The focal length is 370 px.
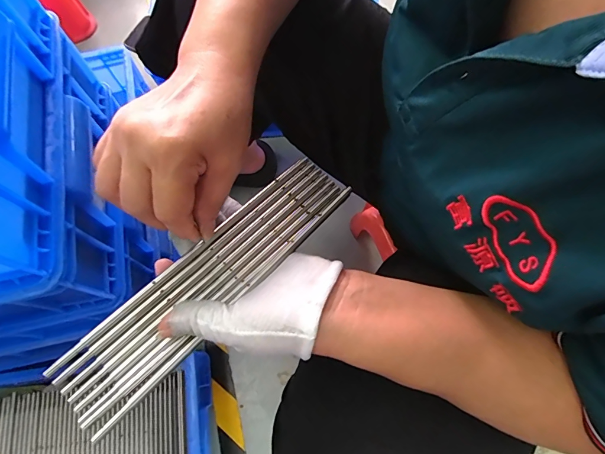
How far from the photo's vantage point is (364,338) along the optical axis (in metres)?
0.23

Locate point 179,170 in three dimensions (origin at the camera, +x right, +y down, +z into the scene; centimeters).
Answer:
(-7.5, -3.4, 22.6)

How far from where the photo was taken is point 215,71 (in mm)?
242

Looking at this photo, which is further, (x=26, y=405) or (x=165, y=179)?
(x=26, y=405)

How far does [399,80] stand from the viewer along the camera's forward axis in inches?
9.53

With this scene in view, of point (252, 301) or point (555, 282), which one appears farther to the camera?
point (252, 301)

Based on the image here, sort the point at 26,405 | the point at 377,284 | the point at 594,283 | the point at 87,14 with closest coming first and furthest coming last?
the point at 594,283 → the point at 377,284 → the point at 26,405 → the point at 87,14

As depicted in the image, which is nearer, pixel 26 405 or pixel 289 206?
pixel 289 206

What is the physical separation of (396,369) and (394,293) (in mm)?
49

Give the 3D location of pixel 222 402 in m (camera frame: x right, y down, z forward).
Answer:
(-0.138, 0.304, 0.630)

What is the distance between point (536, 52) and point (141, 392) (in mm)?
278

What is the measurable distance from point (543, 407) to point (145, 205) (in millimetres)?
289

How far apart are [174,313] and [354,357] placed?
0.12 meters

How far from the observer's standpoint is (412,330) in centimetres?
23.6

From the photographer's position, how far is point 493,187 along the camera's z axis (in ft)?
0.60

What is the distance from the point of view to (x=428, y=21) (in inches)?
8.14

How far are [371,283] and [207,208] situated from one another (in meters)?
0.13

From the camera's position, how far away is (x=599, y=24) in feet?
0.39

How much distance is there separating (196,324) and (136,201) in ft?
0.29

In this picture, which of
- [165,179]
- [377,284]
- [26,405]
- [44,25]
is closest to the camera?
[165,179]

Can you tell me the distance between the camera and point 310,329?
224mm

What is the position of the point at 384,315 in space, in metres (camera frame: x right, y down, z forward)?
(0.054, 0.058, 0.239)

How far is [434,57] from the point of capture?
0.22 metres
